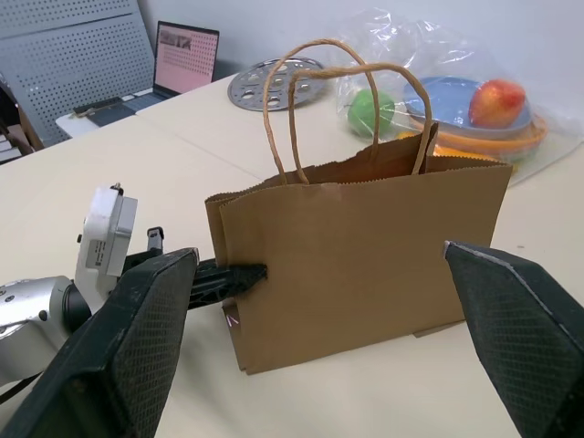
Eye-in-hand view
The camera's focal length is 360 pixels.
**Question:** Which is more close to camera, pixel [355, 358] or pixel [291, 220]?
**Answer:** pixel [291, 220]

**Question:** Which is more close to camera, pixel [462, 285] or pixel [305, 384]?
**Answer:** pixel [462, 285]

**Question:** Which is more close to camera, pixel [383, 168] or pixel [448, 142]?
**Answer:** pixel [383, 168]

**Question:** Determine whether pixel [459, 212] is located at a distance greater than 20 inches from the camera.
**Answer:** no

